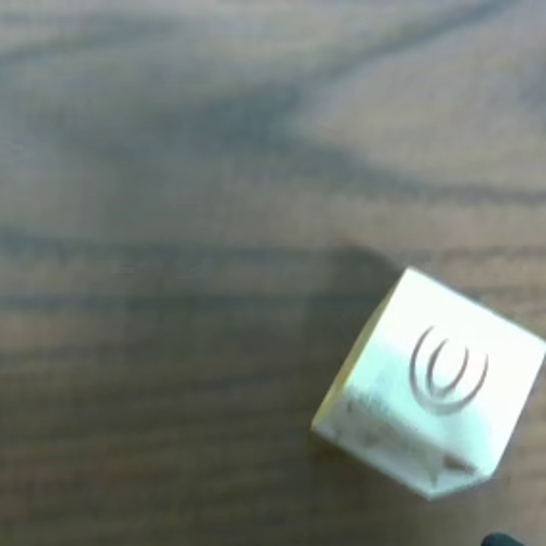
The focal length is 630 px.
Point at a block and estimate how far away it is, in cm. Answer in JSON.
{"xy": [427, 397], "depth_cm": 11.5}
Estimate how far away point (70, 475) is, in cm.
13.4
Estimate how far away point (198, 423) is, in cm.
14.0
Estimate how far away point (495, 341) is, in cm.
11.9
